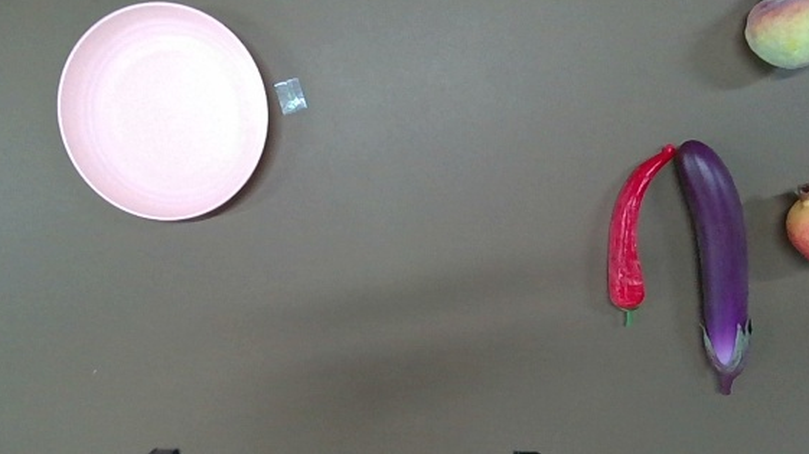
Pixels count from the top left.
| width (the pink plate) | 193 millimetres. |
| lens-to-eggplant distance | 500 millimetres. |
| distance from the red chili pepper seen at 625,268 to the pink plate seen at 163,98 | 466 millimetres. |
